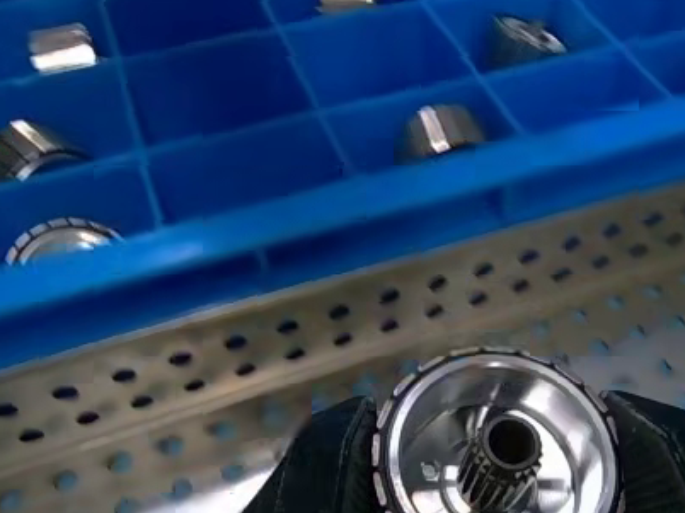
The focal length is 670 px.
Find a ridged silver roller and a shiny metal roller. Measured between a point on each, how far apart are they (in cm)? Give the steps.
Ridged silver roller: at (495, 450), depth: about 8.7 cm
Shiny metal roller: at (442, 126), depth: about 20.2 cm
Offset in the image plane: about 8.1 cm
Depth offset = 20.2 - 8.7 = 11.5 cm
Total distance = sqrt(offset in the image plane^2 + depth offset^2) = sqrt(8.1^2 + 11.5^2) = 14.1 cm
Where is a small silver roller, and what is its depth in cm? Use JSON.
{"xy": [67, 236], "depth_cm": 17.6}
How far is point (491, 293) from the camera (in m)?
0.198
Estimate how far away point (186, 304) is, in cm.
16.6
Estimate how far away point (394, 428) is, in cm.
8.9
